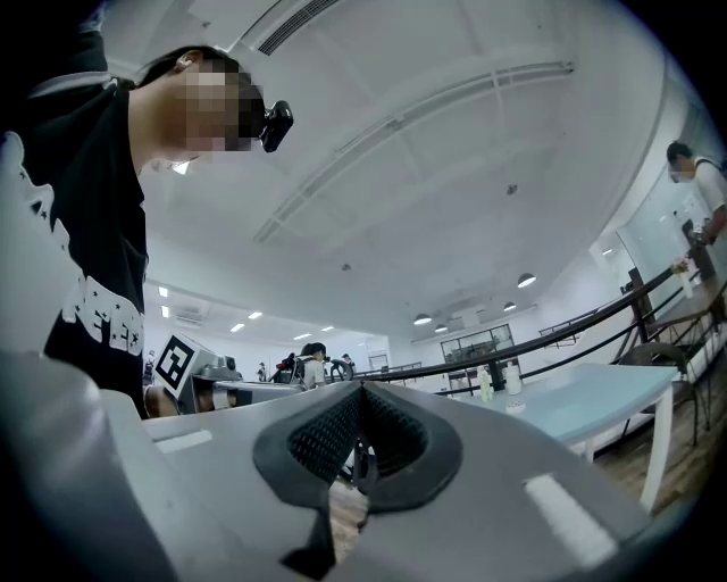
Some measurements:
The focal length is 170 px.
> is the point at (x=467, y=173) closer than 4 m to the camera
Yes
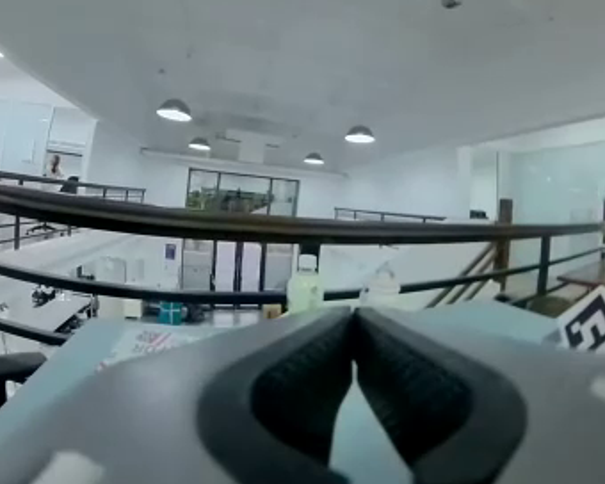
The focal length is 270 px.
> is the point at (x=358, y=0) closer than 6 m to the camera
Yes
